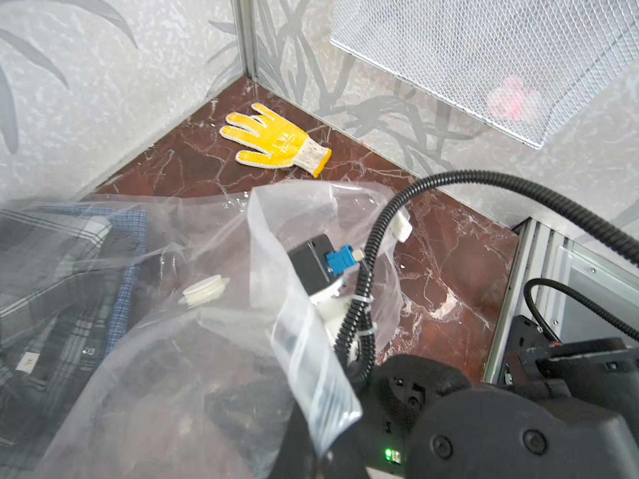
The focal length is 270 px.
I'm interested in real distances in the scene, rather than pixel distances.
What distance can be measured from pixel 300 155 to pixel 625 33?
1.532ft

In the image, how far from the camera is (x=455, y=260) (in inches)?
19.62

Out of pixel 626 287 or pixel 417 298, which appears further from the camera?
pixel 626 287

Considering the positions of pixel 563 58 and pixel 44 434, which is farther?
pixel 563 58

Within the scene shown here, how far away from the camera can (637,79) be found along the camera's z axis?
1.118 feet

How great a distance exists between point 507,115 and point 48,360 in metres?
0.67

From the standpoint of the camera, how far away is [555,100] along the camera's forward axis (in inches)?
14.19

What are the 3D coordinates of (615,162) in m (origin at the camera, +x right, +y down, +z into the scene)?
(0.466, -0.114, 0.414)

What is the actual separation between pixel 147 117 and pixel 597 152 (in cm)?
79.7

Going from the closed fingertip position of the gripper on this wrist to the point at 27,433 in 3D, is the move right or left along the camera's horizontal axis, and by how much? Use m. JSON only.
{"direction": "left", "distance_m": 0.333}

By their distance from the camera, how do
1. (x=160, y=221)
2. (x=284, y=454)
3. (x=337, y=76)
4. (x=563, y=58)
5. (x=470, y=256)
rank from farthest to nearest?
(x=337, y=76)
(x=470, y=256)
(x=160, y=221)
(x=563, y=58)
(x=284, y=454)

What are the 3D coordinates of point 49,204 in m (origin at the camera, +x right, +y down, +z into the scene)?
(-0.415, -0.050, 0.415)

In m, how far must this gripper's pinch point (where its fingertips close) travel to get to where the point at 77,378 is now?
0.40

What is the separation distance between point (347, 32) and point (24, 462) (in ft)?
2.19

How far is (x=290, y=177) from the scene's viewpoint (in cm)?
53.6

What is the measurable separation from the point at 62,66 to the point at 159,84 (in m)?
0.15

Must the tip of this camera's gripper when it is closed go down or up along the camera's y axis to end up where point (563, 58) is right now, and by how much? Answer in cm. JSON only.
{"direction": "up", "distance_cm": 27.0}

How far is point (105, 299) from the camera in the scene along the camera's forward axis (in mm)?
381

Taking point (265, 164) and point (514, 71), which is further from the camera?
point (265, 164)

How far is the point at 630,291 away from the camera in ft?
1.67

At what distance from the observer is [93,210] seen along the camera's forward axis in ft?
1.37

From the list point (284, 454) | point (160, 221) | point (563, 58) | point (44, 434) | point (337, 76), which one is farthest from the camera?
point (337, 76)

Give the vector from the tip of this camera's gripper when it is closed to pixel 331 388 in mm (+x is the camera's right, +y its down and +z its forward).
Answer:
(3, -7, -14)

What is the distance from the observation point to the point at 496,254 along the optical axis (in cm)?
51.3

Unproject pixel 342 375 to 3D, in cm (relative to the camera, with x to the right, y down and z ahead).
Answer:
(0.8, 4.3, 9.0)

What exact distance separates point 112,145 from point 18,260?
23.5cm

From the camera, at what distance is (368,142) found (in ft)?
2.15
